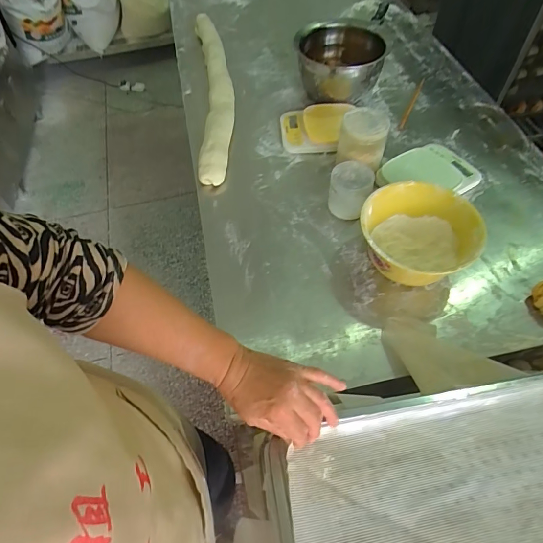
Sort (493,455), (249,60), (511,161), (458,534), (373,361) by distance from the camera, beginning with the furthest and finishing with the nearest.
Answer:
(249,60) → (511,161) → (373,361) → (493,455) → (458,534)

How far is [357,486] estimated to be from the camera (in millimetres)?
466

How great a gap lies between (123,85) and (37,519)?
2593 mm

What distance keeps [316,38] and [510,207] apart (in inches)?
25.08

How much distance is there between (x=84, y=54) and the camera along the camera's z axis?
89.27 inches

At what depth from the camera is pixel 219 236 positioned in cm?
79.0

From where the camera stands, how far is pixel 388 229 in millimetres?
764

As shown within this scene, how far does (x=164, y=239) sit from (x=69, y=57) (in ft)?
4.517

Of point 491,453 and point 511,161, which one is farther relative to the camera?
point 511,161

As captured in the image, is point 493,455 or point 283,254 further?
point 283,254

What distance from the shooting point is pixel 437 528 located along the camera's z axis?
0.440 meters

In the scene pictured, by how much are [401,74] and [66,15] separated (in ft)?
6.892

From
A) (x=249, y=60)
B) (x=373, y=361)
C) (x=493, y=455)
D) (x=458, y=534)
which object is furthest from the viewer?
(x=249, y=60)

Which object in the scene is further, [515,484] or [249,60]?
[249,60]

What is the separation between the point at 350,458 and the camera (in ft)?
1.588

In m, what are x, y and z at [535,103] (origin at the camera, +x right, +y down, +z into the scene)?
(1.197, -0.758, 1.755)

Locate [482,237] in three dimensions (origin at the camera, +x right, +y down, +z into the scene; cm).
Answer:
(34.6, -5.6, 63.6)

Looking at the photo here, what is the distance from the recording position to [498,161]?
881mm

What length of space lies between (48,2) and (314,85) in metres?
1.958

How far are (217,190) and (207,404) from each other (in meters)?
0.817

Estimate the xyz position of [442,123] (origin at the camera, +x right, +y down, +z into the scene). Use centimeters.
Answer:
(42.4, -36.6, 95.9)

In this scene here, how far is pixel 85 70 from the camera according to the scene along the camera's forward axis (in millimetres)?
2280

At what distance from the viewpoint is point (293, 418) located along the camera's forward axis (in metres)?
0.435
